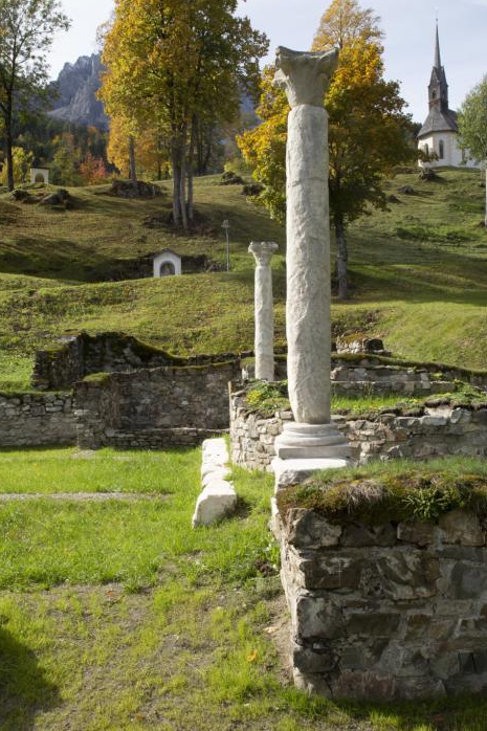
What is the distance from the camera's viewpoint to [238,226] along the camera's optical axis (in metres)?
41.1

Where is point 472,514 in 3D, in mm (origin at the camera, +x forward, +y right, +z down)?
(3700, 1383, 902)

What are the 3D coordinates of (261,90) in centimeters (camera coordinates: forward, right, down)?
(3011, 84, -1312)

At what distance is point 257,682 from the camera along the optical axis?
390cm

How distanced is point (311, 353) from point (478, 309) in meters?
17.9

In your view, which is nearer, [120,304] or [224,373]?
[224,373]

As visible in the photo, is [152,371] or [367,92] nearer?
[152,371]

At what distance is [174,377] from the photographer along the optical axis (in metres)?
17.3

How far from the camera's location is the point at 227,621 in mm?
4662

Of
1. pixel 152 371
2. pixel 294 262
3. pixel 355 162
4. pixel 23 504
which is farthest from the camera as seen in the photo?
pixel 355 162

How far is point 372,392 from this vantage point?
13.8 meters

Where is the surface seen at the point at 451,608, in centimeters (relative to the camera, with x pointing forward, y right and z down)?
(371, 127, 148)

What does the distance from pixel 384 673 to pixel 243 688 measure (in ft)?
2.95

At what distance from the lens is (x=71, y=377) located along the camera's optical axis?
714 inches

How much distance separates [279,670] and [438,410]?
5.62 m

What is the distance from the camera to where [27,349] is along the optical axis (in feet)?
71.1

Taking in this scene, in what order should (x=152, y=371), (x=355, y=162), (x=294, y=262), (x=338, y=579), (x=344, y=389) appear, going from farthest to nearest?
(x=355, y=162)
(x=152, y=371)
(x=344, y=389)
(x=294, y=262)
(x=338, y=579)

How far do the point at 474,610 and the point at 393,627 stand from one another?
509 millimetres

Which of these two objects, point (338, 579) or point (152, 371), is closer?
point (338, 579)

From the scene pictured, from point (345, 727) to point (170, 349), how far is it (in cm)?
1913

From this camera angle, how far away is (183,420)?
17.4 m

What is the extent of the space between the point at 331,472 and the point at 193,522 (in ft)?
9.33

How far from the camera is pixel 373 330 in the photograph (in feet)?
76.0
